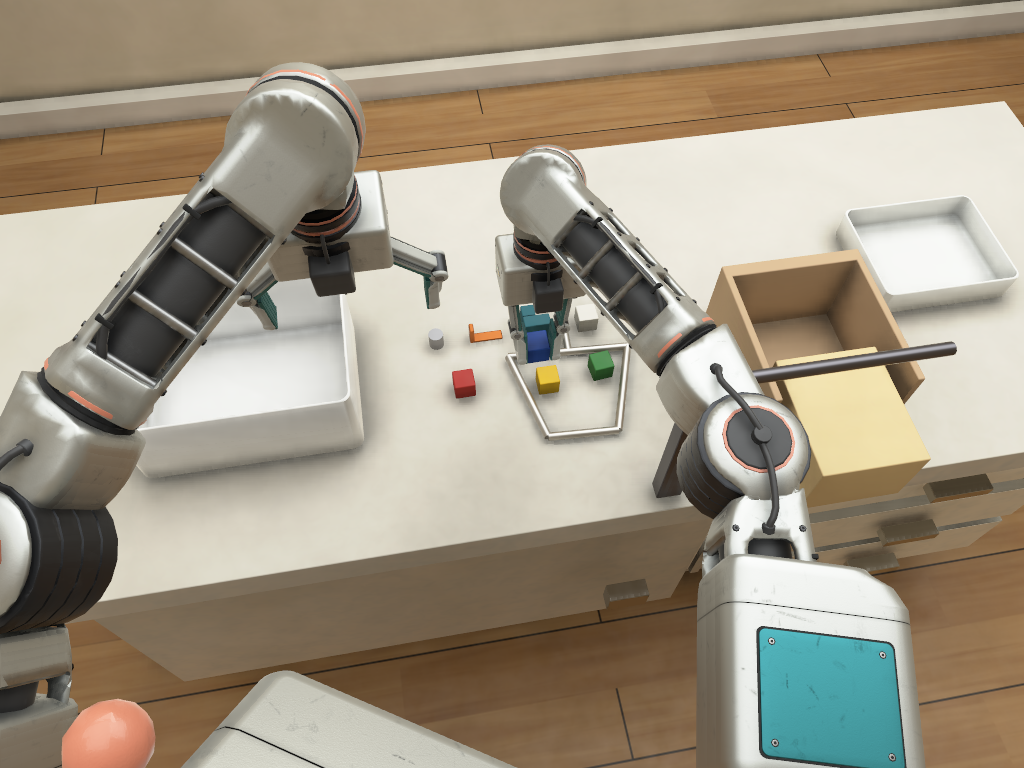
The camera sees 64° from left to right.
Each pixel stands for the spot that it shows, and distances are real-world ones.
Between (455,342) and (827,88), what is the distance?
83.61 inches

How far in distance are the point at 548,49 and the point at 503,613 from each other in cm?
191.2

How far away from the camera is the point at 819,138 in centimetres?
148.8

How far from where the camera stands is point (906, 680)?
1.953 ft

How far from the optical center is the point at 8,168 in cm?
251.1

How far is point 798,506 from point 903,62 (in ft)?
8.973

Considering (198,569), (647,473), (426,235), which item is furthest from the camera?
(426,235)

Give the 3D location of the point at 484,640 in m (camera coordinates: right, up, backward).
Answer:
(-0.060, -0.555, -1.772)

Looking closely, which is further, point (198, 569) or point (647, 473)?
point (647, 473)

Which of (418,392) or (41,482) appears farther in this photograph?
(418,392)

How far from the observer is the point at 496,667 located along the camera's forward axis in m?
1.742

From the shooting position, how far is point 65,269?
130.4cm

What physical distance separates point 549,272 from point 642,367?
37.8 centimetres

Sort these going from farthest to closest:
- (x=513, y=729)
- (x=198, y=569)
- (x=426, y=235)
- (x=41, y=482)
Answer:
(x=513, y=729), (x=426, y=235), (x=198, y=569), (x=41, y=482)

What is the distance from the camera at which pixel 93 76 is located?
8.329 feet

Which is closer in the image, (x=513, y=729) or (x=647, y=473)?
(x=647, y=473)

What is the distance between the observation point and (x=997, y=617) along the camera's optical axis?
181.3cm

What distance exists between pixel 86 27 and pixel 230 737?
264.4 cm

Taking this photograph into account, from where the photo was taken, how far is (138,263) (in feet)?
1.709

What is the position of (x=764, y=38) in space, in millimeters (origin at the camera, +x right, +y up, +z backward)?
(852, 1165, -2761)

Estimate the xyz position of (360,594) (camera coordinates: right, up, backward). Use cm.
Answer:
(-25.4, -35.3, -137.4)

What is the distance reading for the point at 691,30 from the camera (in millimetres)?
2779

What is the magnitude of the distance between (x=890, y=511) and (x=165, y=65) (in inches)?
94.47
